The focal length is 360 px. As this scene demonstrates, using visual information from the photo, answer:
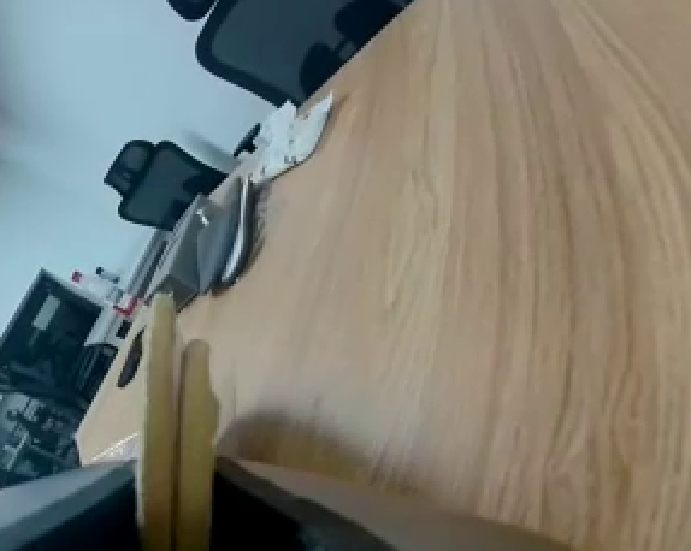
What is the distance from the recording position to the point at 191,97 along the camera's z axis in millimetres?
1609

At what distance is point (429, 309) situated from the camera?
0.778 ft

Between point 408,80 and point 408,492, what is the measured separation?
0.366 metres

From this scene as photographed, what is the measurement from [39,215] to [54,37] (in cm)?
165.3

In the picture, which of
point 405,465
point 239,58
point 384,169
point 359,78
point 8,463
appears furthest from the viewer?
point 8,463

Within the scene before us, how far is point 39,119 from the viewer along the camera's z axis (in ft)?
5.585

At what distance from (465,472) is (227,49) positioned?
1.040m

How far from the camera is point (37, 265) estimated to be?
7.035 ft

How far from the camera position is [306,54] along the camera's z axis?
878 mm

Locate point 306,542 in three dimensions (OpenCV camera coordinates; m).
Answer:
(-0.003, 0.053, 0.065)

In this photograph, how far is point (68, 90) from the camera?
1.519m

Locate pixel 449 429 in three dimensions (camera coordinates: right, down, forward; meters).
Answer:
(0.055, 0.074, 0.186)

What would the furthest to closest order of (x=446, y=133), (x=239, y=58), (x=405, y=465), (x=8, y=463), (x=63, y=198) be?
(x=63, y=198) → (x=8, y=463) → (x=239, y=58) → (x=446, y=133) → (x=405, y=465)

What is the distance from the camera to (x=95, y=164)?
2075 mm

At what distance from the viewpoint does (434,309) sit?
23.4 centimetres

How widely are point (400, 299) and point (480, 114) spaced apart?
0.468 ft

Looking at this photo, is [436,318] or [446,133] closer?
[436,318]

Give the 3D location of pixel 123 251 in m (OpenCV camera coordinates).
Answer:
(-1.797, -0.222, 2.641)

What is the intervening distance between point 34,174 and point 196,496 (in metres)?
3.322

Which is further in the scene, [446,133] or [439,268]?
[446,133]

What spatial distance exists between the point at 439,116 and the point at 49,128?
8.529 feet

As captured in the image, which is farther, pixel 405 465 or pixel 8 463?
pixel 8 463

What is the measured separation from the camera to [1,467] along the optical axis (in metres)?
1.647
